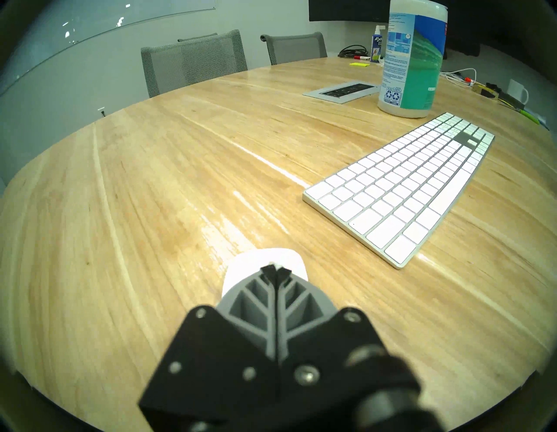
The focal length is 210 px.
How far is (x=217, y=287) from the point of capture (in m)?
0.156

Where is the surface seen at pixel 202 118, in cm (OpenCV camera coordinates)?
(-15.8, -20.4, 43.1)

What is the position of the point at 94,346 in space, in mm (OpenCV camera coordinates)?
(-134, 96, 122)

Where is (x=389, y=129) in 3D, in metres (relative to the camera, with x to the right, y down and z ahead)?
(0.190, -0.143, 0.337)

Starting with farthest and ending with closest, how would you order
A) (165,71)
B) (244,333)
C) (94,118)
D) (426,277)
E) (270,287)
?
(94,118) > (165,71) > (426,277) > (270,287) > (244,333)

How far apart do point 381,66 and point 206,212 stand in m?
1.064

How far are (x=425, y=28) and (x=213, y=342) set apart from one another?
18.62 inches

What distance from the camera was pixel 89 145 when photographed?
16.07 inches

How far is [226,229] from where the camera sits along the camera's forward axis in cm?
19.8

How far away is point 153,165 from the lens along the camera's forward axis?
299mm

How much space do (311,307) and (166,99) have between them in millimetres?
754

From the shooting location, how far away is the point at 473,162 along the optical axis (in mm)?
250

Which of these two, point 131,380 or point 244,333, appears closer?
point 244,333

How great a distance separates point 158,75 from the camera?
81.4cm

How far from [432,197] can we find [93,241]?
35.8 cm

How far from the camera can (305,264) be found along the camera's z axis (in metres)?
0.166

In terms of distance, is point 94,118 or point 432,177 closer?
point 432,177

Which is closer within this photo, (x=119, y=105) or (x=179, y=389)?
(x=179, y=389)

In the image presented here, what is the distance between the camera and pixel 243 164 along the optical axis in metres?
0.280

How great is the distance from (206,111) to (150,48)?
68.1 cm

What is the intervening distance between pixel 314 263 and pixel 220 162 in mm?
196

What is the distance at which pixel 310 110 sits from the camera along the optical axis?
16.39 inches

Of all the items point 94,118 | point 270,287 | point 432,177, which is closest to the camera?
point 270,287
